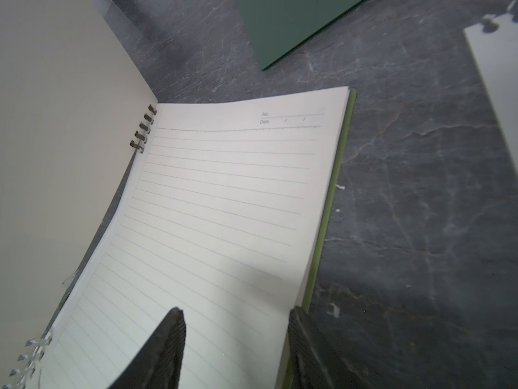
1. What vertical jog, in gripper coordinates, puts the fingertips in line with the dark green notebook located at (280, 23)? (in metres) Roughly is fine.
The TCP, moving up or down in the gripper frame to center on the dark green notebook located at (280, 23), needs to go 0.12 metres up.
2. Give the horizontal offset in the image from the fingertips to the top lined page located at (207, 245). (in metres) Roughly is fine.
For the top lined page located at (207, 245): 0.02 metres left.
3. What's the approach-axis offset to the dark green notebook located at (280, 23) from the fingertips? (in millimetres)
Looks like 155 millimetres.
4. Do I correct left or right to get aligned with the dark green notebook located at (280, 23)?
I'm going with right.
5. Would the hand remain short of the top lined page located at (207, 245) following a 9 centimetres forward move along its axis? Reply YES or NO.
NO.
